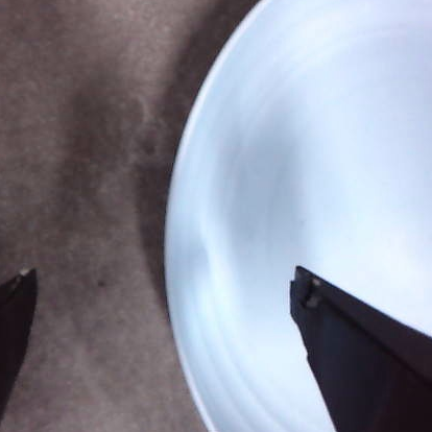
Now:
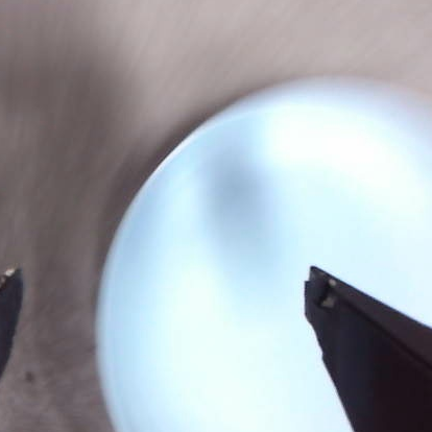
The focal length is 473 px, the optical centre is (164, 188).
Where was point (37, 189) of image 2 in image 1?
[13, 55]
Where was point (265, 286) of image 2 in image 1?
[331, 210]
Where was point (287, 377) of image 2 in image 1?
hidden
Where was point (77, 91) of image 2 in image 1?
out of view
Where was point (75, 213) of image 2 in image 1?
[73, 96]
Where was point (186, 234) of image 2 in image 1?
[232, 134]
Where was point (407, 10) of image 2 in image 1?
out of view
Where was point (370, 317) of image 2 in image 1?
on the gripper
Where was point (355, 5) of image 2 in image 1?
out of view
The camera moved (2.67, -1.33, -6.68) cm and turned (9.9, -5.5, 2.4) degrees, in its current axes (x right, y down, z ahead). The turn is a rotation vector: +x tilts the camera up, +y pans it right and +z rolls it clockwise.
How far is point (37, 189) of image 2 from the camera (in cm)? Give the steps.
Match in image 1: (13, 55)
Lens distortion: small
Corrected for the turn = (13, 55) rotated by (-9.9, 5.5, -2.4) degrees = (62, 147)
Disparity in y = 147 - 189 = -42 px
Pixels from centre = 147 - 188 = -41 px
Depth = (focal length * move down - pixels from centre * move ahead) / disparity = (473 * (-1.33) - (-41) * (-6.68)) / (-42) = (-629.09 - 273.88) / (-42) = -902.97 / (-42) = 21.5 cm
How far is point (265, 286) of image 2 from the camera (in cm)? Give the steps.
Match in image 1: (331, 210)
Lens distortion: small
Corrected for the turn = (331, 210) rotated by (-9.9, 5.5, -2.4) degrees = (391, 288)
Disparity in x = 391 - 265 = 126 px
Pixels from centre = 391 - 164 = 227 px
Depth = (focal length * move right - pixels from centre * move ahead) / disparity = (473 * 2.67 - 227 * (-6.68)) / 126 = (1262.91 - (-1516.36)) / 126 = 2779.27 / 126 = 22.1 cm
